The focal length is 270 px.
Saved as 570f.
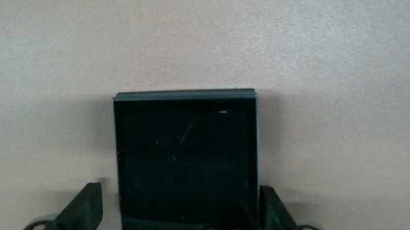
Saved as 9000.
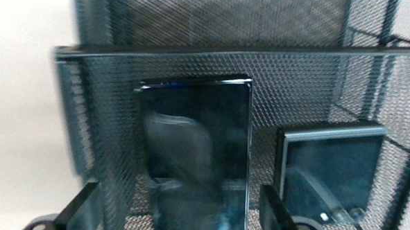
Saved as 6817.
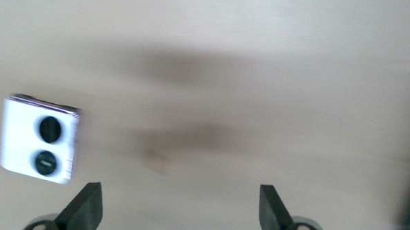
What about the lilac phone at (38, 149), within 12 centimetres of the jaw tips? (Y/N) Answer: N.
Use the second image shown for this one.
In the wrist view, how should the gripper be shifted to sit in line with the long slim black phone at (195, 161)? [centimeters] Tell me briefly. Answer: 0.8 centimetres to the right and 0.7 centimetres up.
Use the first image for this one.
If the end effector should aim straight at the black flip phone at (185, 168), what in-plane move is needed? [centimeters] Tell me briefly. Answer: Roughly 0.3 centimetres to the right and 2.6 centimetres up.
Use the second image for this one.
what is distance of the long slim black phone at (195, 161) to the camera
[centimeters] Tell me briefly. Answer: Estimated at 19.3 centimetres.
